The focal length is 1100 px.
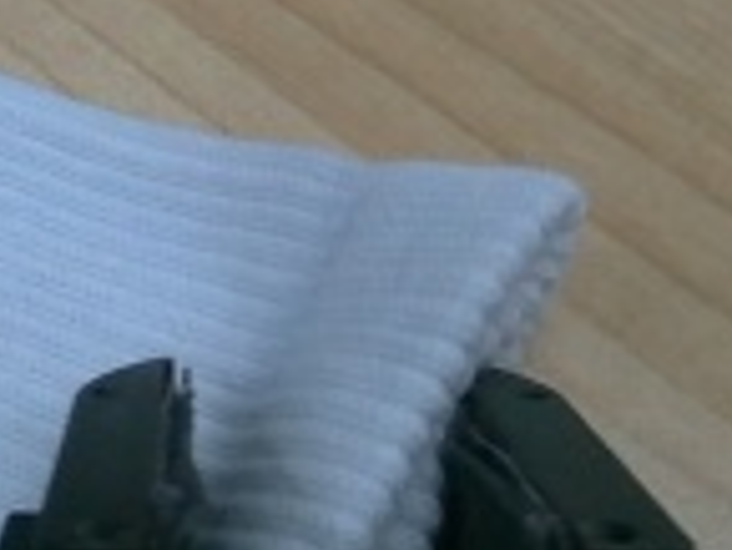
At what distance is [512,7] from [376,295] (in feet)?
0.201

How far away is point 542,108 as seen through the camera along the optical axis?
14.0 cm

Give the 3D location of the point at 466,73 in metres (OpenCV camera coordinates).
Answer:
(0.012, -0.025, 0.142)

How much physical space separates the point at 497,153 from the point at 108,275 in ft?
0.172

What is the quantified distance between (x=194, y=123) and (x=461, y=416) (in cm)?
6.0

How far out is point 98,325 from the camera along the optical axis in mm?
103

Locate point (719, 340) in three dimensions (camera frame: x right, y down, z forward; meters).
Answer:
(0.038, 0.008, 0.126)

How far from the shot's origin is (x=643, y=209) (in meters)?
0.133

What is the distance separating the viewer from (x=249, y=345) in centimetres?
10.3

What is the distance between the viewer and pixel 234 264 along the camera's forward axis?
0.353 feet

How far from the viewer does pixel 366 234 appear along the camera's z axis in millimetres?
107

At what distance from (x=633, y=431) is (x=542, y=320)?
0.050ft

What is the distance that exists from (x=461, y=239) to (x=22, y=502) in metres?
0.045

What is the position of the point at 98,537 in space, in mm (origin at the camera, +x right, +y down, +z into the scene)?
(-18, 17, 71)

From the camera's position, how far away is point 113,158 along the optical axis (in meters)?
0.113

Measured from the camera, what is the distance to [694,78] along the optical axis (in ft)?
0.467

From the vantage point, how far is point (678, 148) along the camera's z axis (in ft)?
0.451
